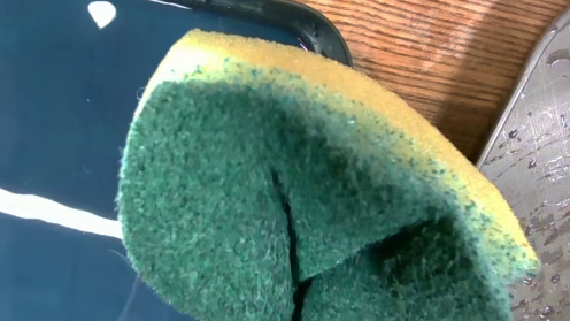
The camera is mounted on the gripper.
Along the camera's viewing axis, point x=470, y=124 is 6.9 inches out.
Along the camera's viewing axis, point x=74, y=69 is 6.0 inches out.
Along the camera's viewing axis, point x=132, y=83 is 6.1 inches out.
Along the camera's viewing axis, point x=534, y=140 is 7.1 inches out.
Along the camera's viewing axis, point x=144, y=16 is 5.8 inches out.
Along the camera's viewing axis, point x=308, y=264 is 2.5 inches out.
